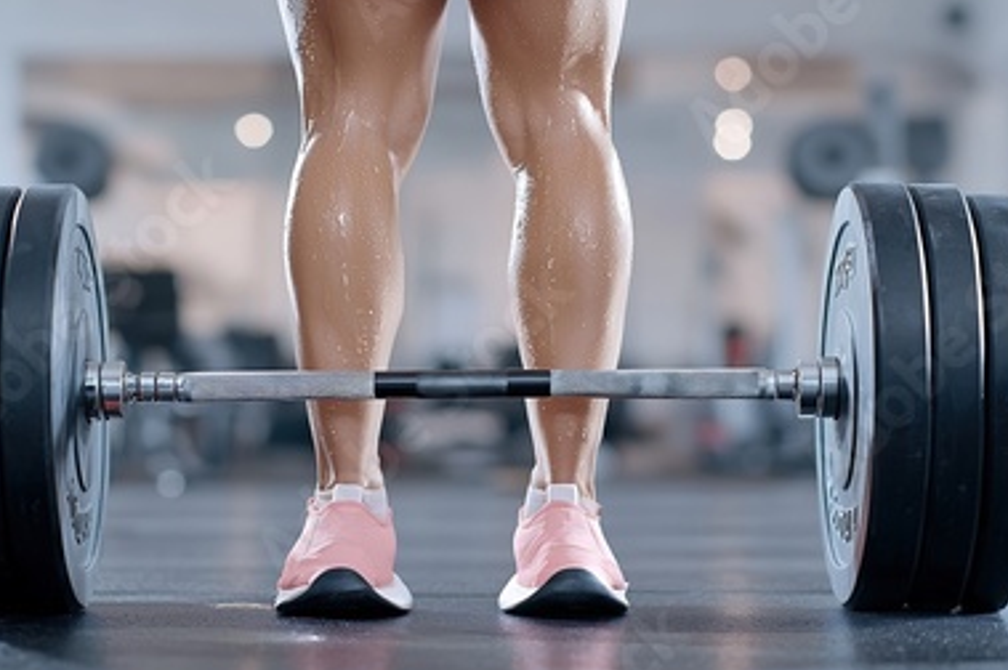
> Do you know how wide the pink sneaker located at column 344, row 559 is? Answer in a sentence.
For the pink sneaker located at column 344, row 559, the width is 0.11 metres.
